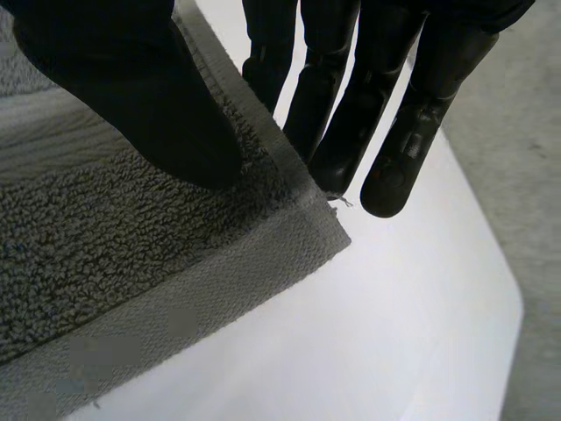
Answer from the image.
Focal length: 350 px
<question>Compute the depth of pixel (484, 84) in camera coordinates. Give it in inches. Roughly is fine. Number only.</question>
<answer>21</answer>
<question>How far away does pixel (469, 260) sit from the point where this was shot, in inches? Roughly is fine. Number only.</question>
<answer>20</answer>
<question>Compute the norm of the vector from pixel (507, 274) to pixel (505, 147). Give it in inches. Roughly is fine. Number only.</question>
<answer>8</answer>
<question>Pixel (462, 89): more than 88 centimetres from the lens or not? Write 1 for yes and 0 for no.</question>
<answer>0</answer>
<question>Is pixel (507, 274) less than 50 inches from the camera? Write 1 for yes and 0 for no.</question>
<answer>1</answer>
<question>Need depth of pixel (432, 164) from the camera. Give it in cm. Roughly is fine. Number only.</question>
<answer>53</answer>
